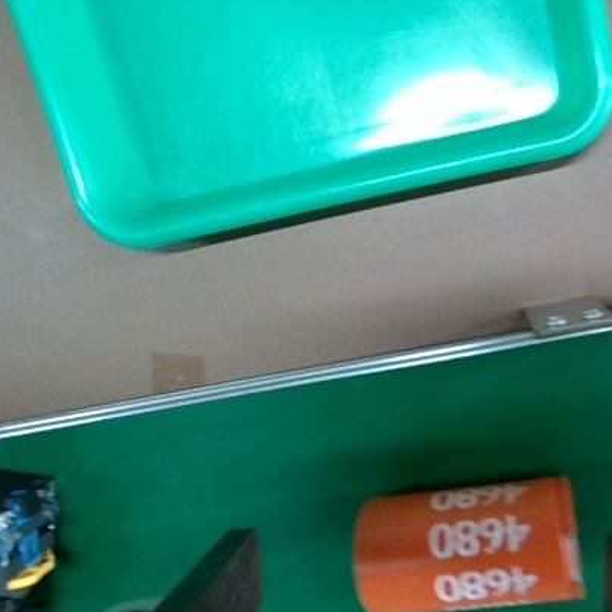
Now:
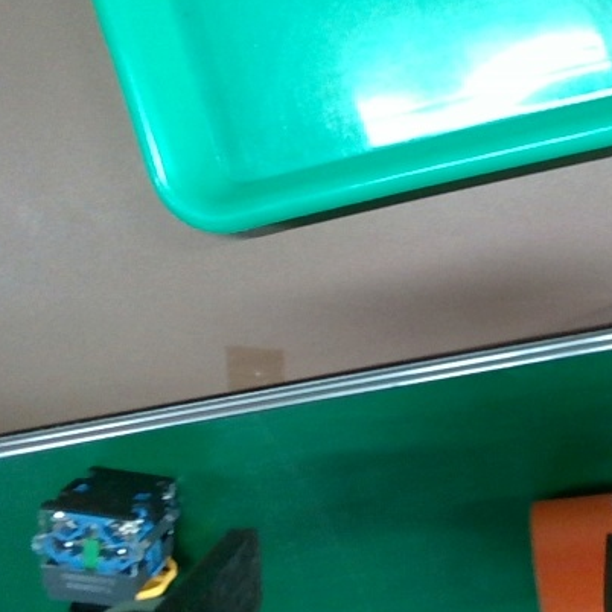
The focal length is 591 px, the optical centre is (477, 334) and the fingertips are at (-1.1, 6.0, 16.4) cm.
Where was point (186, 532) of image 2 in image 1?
[68, 527]
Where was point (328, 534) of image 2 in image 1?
[197, 529]
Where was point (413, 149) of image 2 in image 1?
[318, 173]
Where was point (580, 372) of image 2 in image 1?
[430, 378]
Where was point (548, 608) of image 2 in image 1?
[368, 593]
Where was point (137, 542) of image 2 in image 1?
[9, 534]
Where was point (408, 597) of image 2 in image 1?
[273, 587]
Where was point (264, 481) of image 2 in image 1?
[132, 480]
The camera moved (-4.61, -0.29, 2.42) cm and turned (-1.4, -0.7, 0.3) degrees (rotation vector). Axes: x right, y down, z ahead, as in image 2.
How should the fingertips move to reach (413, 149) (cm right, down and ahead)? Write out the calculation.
Match in image 1: (318, 173)
Lens distortion: small
Corrected for the turn = (318, 173) rotated by (1.4, 0.7, -0.3) degrees = (324, 159)
Parallax in x = 324 - 413 = -89 px
Pixels from centre = 324 - 477 = -153 px
Depth = (focal length · move right - pixels from centre · move ahead) / parallax = (591 · (-4.61) - (-153) · 2.42) / (-89) = (-2724.51 - (-370.26)) / (-89) = -2354.25 / (-89) = 26.5 cm
Right of the camera = (x - centre x) · depth / focal length = (413 - 477) · 26.5 / 591 = -2.9 cm
Down from the camera = (y - centre y) · depth / focal length = (149 - 334) · 26.5 / 591 = -8.3 cm
Offset = (right, down, depth) - fingertips = (-2.9, -8.3, 26.5) - (-1.1, 6.0, 16.4) = (-1.8, -14.3, 10.1) cm
Would closing now pinch that exact spot? no
